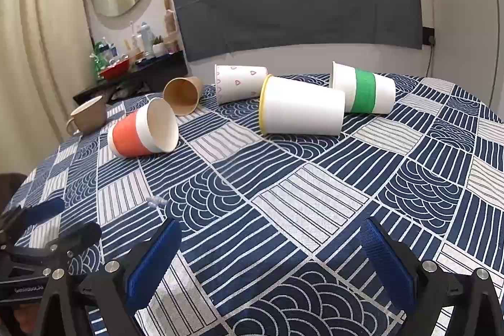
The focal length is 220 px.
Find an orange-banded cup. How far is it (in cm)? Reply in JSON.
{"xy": [142, 133], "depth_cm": 23.9}
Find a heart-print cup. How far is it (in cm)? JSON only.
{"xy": [240, 84], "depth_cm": 35.9}
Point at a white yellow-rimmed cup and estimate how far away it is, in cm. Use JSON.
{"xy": [300, 110], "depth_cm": 23.3}
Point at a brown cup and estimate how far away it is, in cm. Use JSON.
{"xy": [181, 95], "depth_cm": 39.1}
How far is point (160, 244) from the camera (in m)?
0.09
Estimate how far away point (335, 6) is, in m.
0.75
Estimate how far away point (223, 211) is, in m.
0.19
